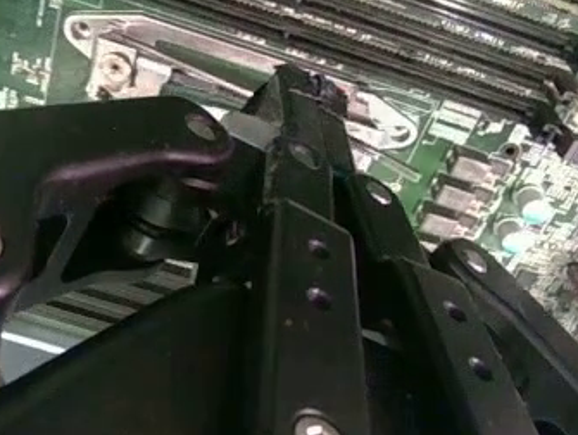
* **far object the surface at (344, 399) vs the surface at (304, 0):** surface at (304, 0)
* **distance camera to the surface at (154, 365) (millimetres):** 73
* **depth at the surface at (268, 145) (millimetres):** 122
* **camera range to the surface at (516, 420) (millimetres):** 82
